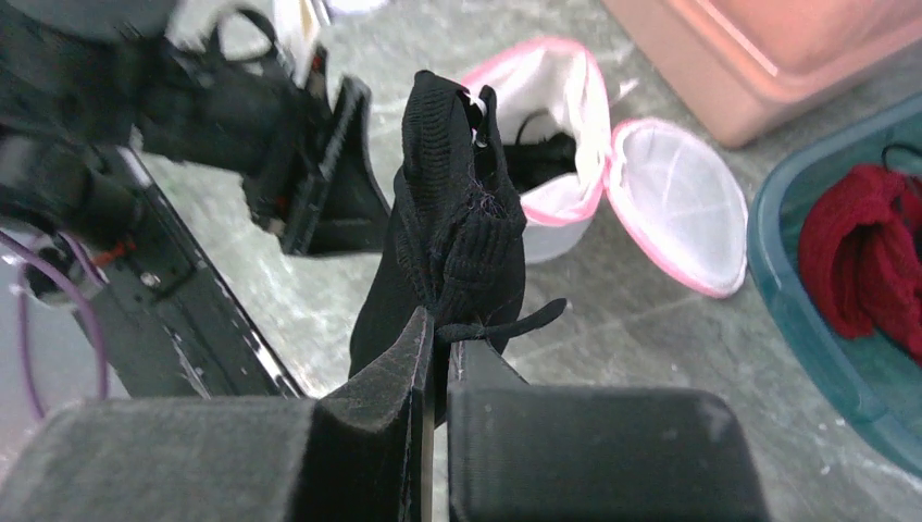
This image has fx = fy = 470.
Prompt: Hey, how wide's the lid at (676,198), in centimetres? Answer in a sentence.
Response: The estimated width of the lid at (676,198) is 16.1 cm.

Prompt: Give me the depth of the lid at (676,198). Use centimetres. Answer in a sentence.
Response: The scene depth at the lid at (676,198) is 39.2 cm.

